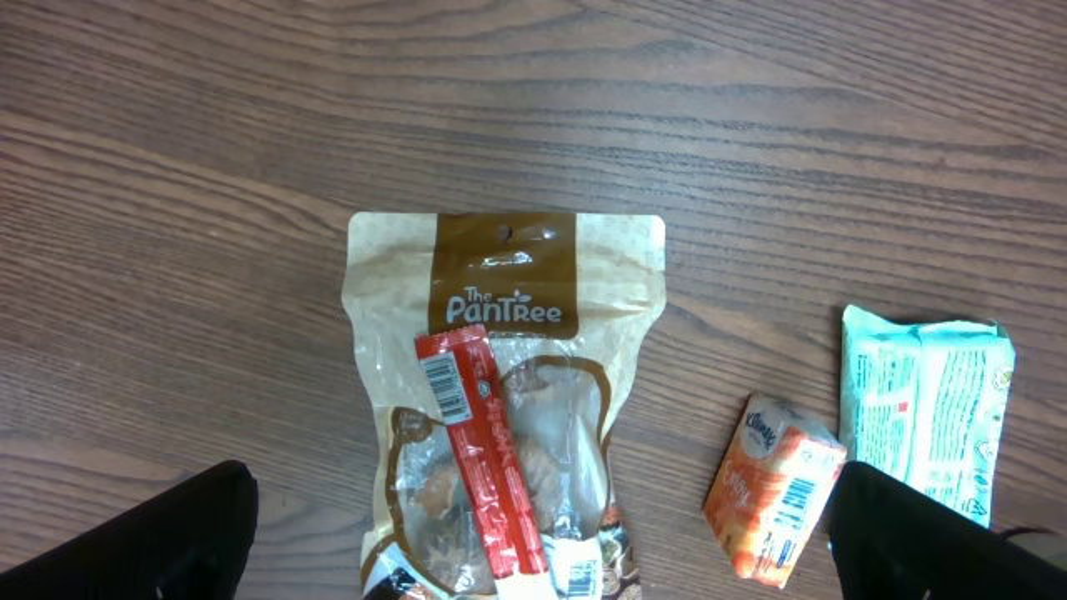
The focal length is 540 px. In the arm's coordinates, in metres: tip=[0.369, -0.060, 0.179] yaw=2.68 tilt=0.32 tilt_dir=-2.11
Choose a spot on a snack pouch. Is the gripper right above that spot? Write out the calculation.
Snack pouch: at (499, 285)
Going straight down, the gripper lands at: (524, 327)
Offset right in the image ≈ -0.012 m
Offset up in the image ≈ 0.019 m
Image right, in the arm's axes = (cos(yaw), sin(yaw)) = (cos(2.68), sin(2.68)) = (-0.895, 0.445)
Image up, in the arm's axes = (-sin(yaw), cos(yaw)) = (-0.445, -0.895)
Move = offset right × image right + offset up × image up = -0.012 × (-0.895, 0.445) + 0.019 × (-0.445, -0.895) = (0.002, -0.022) m
Goal = tip + move = (0.369, -0.060) + (0.002, -0.022) = (0.371, -0.082) m
Length of the move = √(0.002² + (-0.022)²) = 0.022 m
Lined up (within 0.02 m)? 0.022 ≥ 0.02, so no
